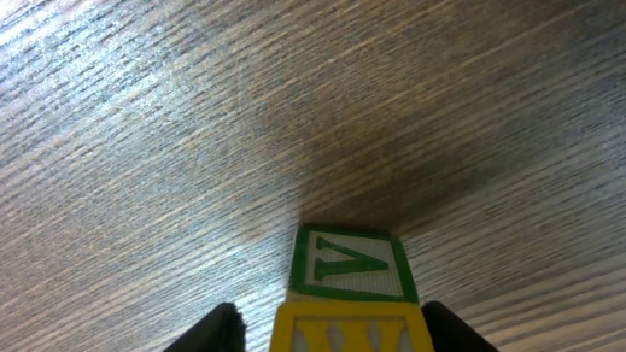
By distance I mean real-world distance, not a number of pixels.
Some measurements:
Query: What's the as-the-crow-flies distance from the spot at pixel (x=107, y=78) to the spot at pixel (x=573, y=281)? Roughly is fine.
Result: 14 centimeters.
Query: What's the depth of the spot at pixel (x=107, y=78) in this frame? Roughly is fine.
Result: 9 centimeters.
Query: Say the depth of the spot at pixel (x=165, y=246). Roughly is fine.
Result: 11 centimeters.
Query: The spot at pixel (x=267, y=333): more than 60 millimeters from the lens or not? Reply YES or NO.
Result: YES.
